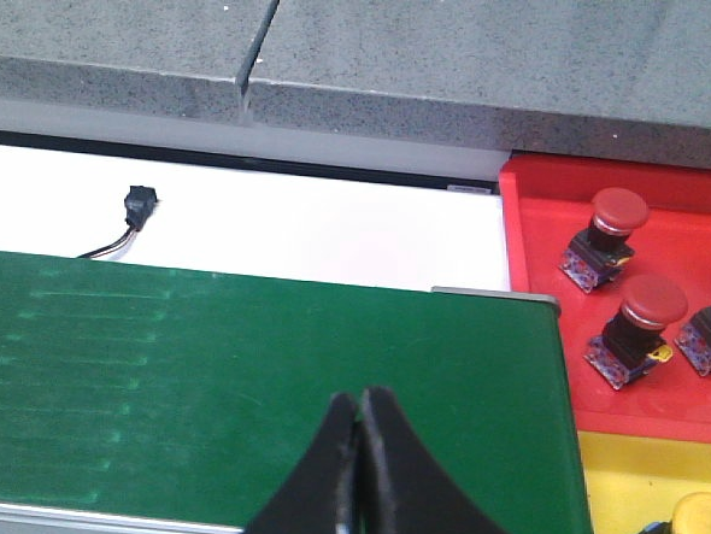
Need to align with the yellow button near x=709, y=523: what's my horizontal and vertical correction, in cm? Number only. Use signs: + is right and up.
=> [+15.7, -13.0]
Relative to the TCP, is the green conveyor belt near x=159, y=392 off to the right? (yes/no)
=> No.
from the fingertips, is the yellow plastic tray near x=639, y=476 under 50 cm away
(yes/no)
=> Yes.
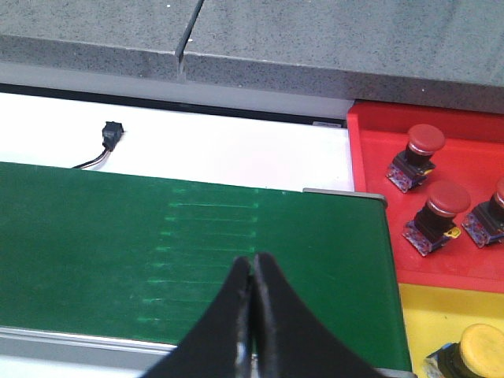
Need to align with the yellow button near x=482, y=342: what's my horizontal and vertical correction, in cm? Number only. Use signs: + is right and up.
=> [+15.8, -13.0]
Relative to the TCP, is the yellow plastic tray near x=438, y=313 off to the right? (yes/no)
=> Yes.
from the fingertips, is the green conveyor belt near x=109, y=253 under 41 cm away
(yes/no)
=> Yes.
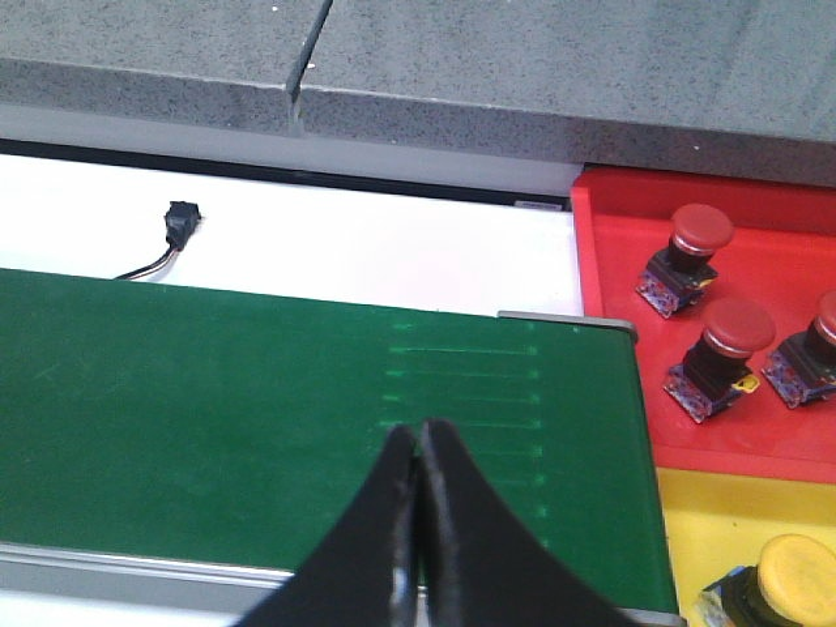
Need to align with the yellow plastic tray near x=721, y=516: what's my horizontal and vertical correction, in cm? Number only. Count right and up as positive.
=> [+16.7, -17.0]
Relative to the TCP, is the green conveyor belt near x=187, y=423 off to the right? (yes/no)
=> No.
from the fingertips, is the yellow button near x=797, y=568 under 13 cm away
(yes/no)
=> No.
